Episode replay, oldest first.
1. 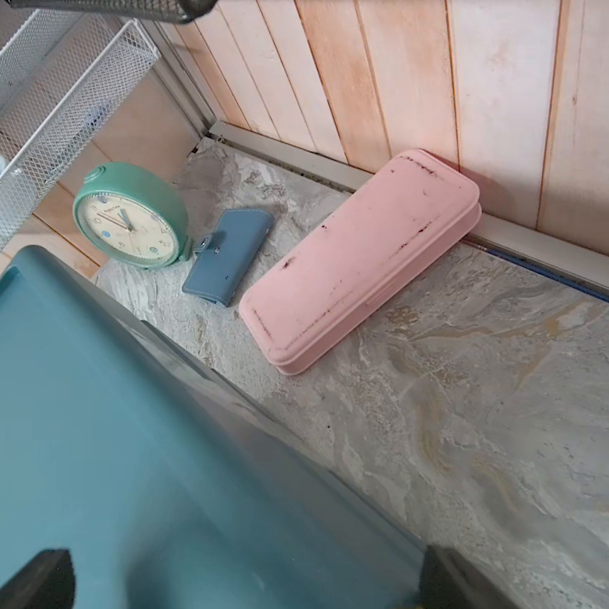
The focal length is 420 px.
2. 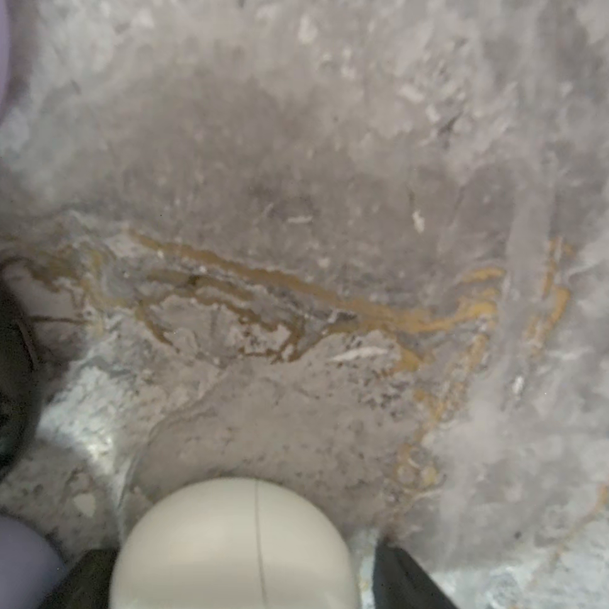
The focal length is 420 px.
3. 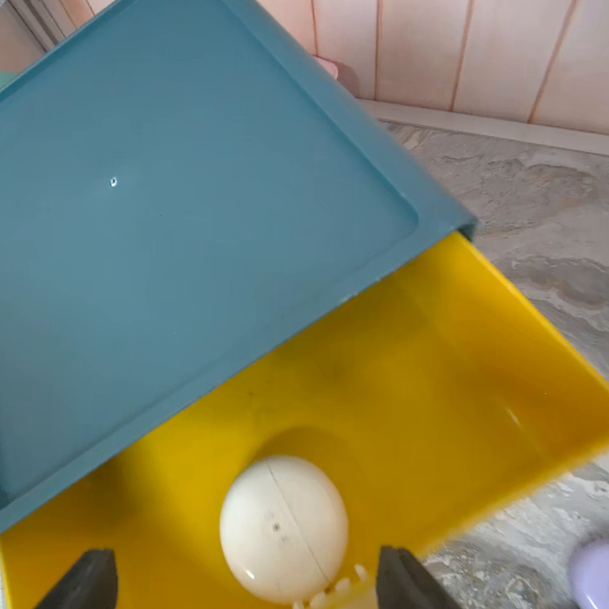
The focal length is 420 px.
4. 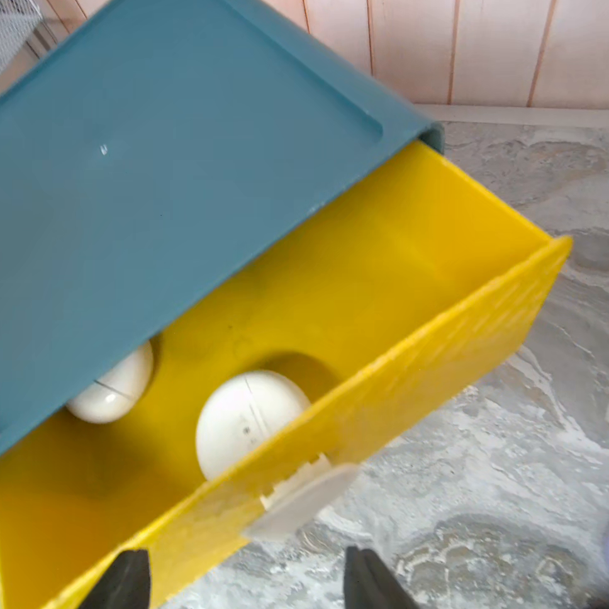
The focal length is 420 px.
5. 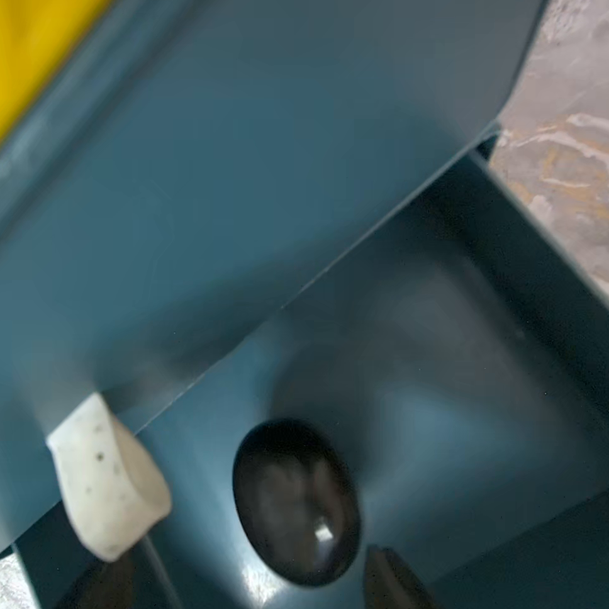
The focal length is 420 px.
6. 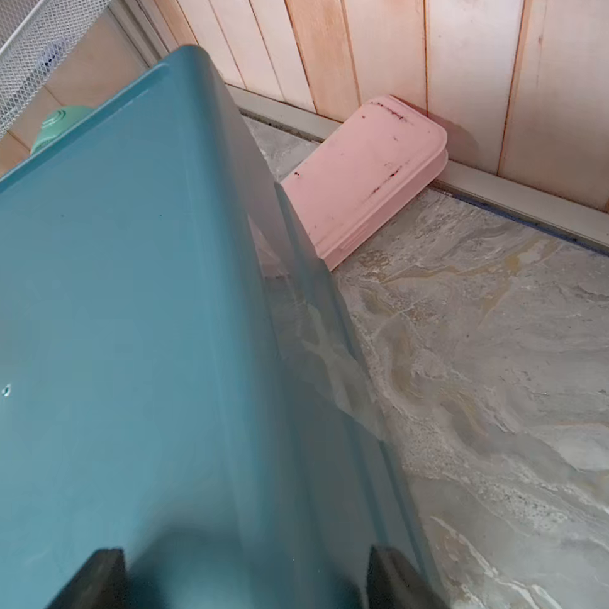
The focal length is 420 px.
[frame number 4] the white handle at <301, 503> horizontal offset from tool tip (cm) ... 1.6 to the right
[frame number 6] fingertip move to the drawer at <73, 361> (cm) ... 5.4 to the left, 2.2 up and 4.8 forward
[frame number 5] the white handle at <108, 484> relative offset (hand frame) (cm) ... 2.3 to the left, 3.7 up and 1.3 back
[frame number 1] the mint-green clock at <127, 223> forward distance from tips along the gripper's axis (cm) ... 41.1
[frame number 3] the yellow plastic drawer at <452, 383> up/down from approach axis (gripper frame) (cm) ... 0.1 up
